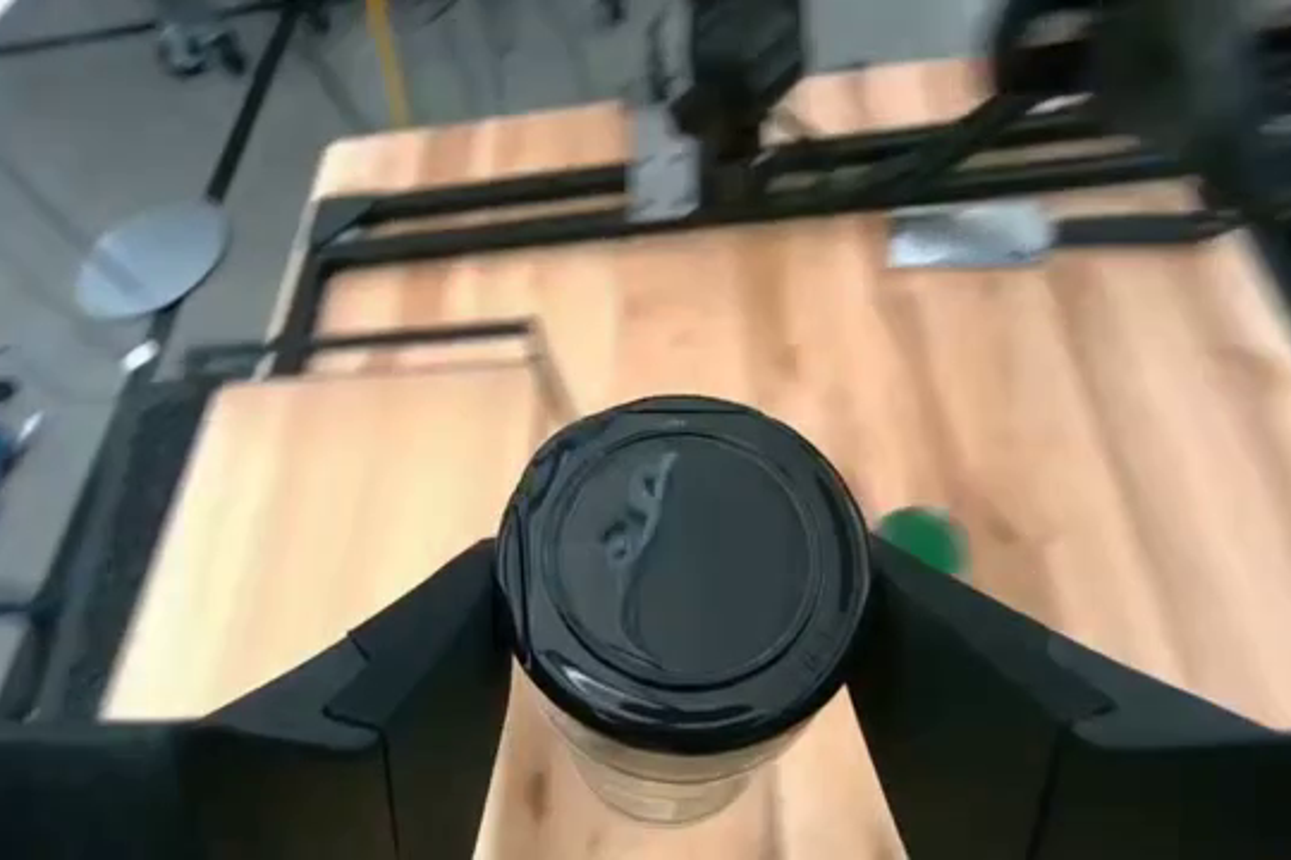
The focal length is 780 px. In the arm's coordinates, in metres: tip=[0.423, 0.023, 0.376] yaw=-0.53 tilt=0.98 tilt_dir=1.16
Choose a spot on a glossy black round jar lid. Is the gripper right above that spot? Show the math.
Glossy black round jar lid: pixel (682, 567)
Going straight down, the gripper lands at: (682, 572)
Gap right in the picture ≈ 0.002 m
Gap up in the picture ≈ -0.009 m
Picture right, in the arm's axes = (cos(yaw), sin(yaw)) = (cos(-0.53), sin(-0.53)) = (0.863, -0.506)
Picture up, in the arm's axes = (-sin(yaw), cos(yaw)) = (0.506, 0.863)
Move = gap right × picture right + gap up × picture up = 0.002 × (0.863, -0.506) + (-0.009) × (0.506, 0.863) = (-0.003, -0.009) m
Target = tip + move = (0.423, 0.023) + (-0.003, -0.009) = (0.420, 0.014) m
Distance to move = √((-0.003)² + (-0.009)²) = 0.009 m
Lined up (within 0.02 m)? 0.009 < 0.02, so yes
